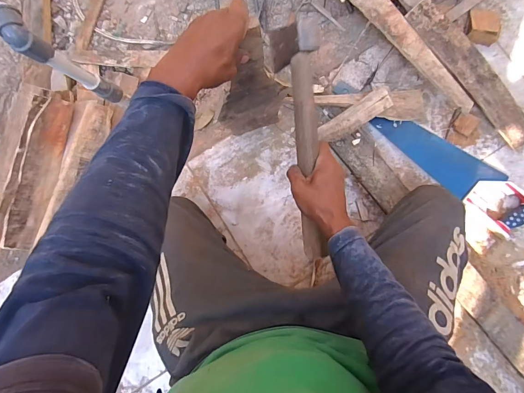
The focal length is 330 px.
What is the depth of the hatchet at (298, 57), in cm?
47.9
